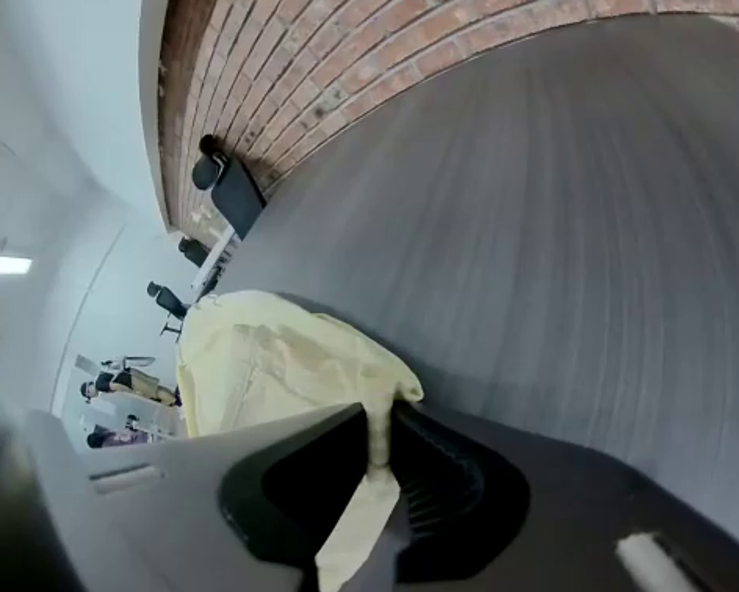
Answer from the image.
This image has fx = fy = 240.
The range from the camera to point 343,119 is 58.5 centimetres.
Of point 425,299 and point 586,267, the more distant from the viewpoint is point 425,299.
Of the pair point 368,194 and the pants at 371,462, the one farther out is point 368,194.
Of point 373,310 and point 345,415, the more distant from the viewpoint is point 373,310.
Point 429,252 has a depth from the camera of 16.3 centimetres.
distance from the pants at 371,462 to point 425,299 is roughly 9.7 centimetres
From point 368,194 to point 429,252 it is 15.0 centimetres.
